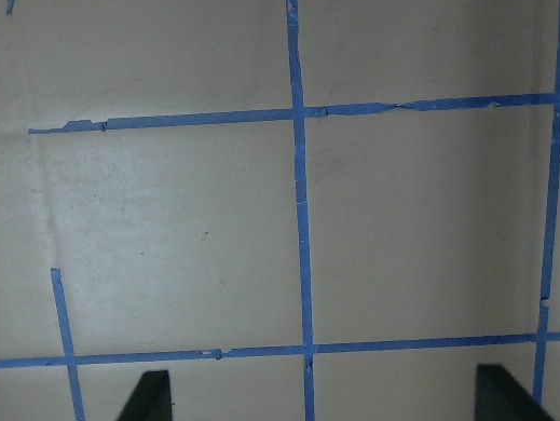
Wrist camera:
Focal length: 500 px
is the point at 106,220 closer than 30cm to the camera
No

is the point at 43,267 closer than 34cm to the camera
No

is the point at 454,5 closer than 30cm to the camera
No

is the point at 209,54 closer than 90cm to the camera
Yes

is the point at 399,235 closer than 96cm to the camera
Yes

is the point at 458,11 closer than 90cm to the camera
Yes

